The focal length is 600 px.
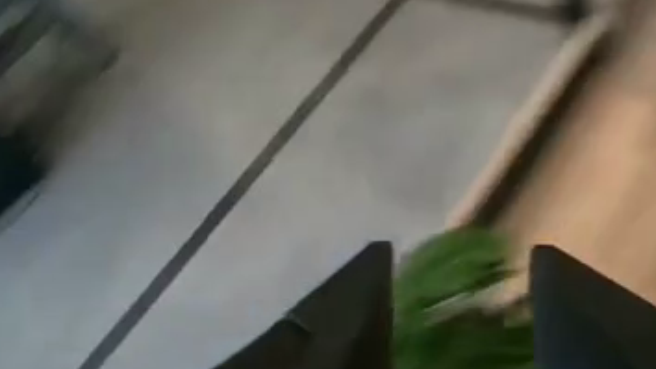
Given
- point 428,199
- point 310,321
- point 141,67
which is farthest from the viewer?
point 141,67

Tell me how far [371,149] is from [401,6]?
734 millimetres

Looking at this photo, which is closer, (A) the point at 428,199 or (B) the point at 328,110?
(A) the point at 428,199

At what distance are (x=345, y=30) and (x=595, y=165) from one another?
2.035 meters

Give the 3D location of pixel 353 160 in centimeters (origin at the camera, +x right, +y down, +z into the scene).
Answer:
(9.2, -8.4, 206.7)

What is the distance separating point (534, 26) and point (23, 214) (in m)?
2.234

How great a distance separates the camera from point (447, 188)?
182.5cm

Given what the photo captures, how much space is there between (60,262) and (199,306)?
715 millimetres

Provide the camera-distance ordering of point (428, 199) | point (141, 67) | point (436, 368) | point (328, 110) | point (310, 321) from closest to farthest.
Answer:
point (310, 321)
point (436, 368)
point (428, 199)
point (328, 110)
point (141, 67)

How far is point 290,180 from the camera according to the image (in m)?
2.149

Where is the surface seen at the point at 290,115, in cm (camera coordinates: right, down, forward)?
(-13.4, -26.0, 230.9)

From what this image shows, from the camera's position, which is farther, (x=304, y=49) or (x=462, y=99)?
(x=304, y=49)

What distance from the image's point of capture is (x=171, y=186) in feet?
7.772

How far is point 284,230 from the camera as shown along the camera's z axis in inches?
79.84

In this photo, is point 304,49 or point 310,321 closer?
point 310,321

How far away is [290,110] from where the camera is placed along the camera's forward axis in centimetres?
231.0

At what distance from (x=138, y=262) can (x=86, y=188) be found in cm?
59.8

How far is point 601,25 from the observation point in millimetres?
564

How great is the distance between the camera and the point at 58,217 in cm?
260.5

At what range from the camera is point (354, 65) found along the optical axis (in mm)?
2359

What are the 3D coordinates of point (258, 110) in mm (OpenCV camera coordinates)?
(-259, -289, 2390)

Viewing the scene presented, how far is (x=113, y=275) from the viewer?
222.1cm

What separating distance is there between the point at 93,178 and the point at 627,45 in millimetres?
2438
